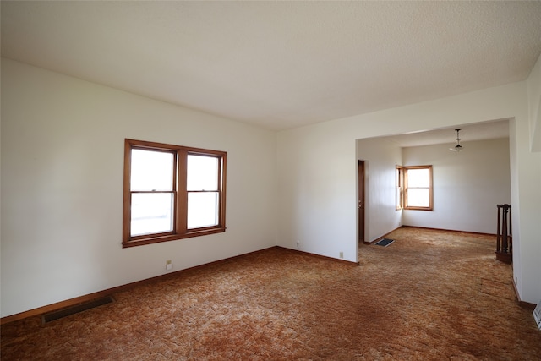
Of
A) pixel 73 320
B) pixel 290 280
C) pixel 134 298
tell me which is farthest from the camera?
pixel 290 280

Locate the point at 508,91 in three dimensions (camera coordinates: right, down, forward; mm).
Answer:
(3045, -1136, 3104)

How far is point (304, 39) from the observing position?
7.18 feet

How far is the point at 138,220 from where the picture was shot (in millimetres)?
3645

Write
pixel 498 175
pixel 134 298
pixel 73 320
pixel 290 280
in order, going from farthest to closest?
1. pixel 498 175
2. pixel 290 280
3. pixel 134 298
4. pixel 73 320

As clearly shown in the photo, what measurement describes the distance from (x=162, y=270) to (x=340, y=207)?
329 cm

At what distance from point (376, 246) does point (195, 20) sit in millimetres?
5804

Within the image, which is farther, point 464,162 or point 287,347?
point 464,162

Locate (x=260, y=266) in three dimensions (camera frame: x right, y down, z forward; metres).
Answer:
(-0.18, 1.57, 4.41)

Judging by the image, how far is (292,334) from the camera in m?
2.41

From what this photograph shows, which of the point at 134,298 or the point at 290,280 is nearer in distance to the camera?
the point at 134,298

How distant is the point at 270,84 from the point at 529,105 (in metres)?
3.15

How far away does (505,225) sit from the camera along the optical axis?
462 centimetres

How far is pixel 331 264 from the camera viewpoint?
4566 mm

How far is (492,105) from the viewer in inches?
126

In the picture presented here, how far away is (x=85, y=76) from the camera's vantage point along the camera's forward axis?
2.98 metres

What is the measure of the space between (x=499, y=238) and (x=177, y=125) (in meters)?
6.60

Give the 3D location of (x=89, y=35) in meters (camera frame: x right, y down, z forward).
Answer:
(-1.60, -1.28, 2.14)

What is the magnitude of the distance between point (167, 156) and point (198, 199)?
912 millimetres

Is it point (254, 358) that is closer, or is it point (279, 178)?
point (254, 358)

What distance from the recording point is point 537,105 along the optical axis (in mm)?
2566

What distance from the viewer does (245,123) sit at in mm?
5070

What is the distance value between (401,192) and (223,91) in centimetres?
739
